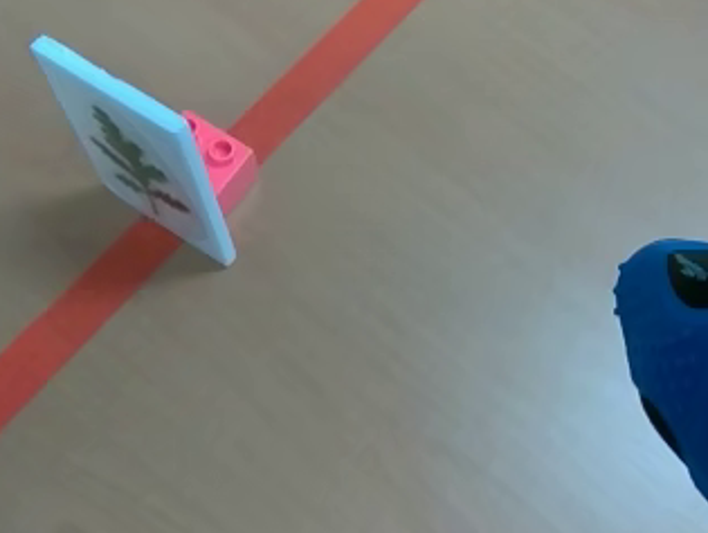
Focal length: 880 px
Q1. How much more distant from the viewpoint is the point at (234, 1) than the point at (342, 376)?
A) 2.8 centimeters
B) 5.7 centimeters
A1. B) 5.7 centimeters

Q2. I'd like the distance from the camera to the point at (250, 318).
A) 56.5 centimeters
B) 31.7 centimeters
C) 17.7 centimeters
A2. B) 31.7 centimeters

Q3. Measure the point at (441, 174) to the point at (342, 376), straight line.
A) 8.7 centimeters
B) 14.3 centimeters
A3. A) 8.7 centimeters

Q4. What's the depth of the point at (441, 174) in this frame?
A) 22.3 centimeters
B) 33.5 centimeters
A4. B) 33.5 centimeters

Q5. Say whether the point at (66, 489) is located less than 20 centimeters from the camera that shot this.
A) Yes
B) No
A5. B) No

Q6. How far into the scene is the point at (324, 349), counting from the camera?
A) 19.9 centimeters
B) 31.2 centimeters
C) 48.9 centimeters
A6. B) 31.2 centimeters

